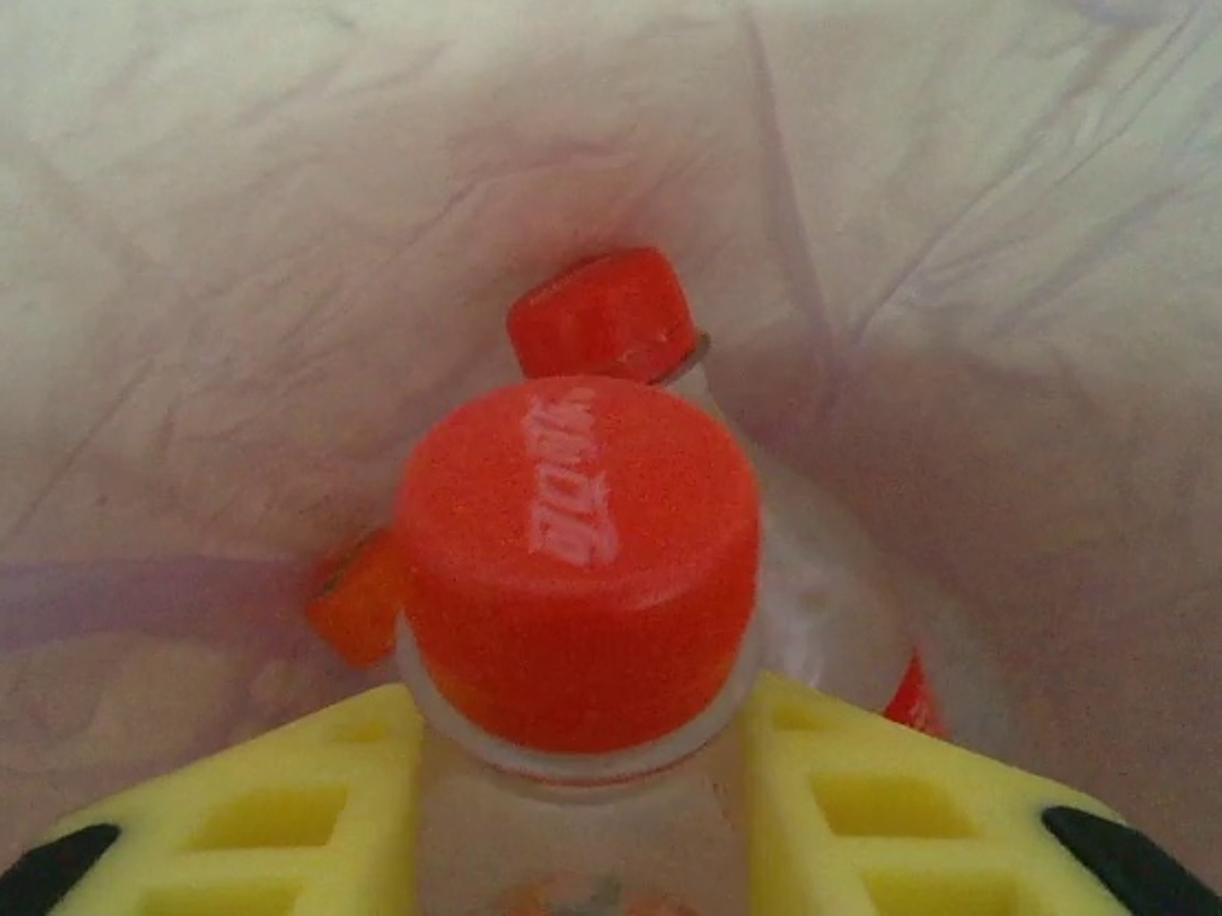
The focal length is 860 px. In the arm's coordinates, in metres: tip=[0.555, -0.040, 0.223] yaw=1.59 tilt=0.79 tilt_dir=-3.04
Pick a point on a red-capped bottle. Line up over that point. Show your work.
Red-capped bottle: pixel (577, 553)
Where the gripper would land: (577, 725)
Offset right in the image ≈ 0.003 m
Offset up in the image ≈ 0.013 m
Image right, in the arm's axes = (cos(yaw), sin(yaw)) = (cos(1.59), sin(1.59)) = (-0.019, 1.000)
Image up, in the arm's axes = (-sin(yaw), cos(yaw)) = (-1.000, -0.019)
Move = offset right × image right + offset up × image up = 0.003 × (-0.019, 1.000) + 0.013 × (-1.000, -0.019) = (-0.013, 0.003) m
Target = tip + move = (0.555, -0.040) + (-0.013, 0.003) = (0.542, -0.037) m
Length of the move = √((-0.013)² + 0.003²) = 0.013 m
Lined up before moving (within 0.02 m)? 0.013 < 0.02, so yes
